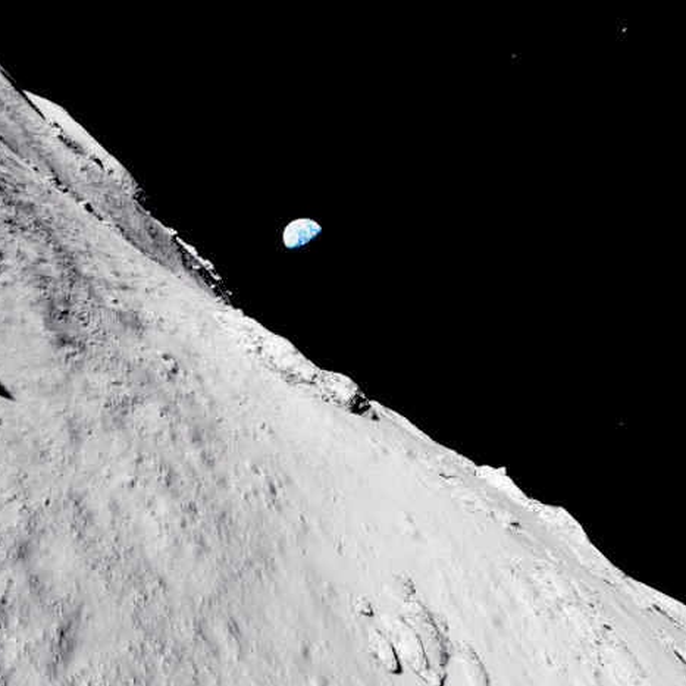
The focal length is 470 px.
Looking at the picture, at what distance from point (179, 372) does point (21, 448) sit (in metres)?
11.6

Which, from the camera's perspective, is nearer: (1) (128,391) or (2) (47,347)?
(2) (47,347)

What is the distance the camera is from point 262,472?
19.4 m

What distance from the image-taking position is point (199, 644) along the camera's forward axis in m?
10.2

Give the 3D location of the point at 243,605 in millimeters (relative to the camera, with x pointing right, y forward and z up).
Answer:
(-2509, 12157, -6619)

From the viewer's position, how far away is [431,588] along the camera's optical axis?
19.7 metres

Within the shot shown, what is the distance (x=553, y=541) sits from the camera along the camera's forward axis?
34.6 meters

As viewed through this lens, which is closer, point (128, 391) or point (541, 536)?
point (128, 391)

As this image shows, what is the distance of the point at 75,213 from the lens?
133 ft

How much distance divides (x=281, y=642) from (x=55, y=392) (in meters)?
9.25

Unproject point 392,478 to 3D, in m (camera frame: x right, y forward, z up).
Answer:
(2.97, 28.11, -7.97)

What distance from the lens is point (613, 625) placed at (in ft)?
85.4

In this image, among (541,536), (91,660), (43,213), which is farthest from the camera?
(541,536)

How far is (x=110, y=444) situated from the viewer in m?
13.8

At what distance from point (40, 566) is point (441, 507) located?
22800mm

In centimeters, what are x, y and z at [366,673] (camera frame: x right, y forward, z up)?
(65, 1326, -903)

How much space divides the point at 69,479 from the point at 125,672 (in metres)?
4.77

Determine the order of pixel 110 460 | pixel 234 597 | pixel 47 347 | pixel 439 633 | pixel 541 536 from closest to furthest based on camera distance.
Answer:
1. pixel 234 597
2. pixel 110 460
3. pixel 47 347
4. pixel 439 633
5. pixel 541 536

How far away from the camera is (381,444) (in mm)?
32687

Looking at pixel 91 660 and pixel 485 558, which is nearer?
pixel 91 660

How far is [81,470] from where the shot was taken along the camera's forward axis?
39.3 ft

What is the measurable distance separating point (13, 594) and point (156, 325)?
19581 mm

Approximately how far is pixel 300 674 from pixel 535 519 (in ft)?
106
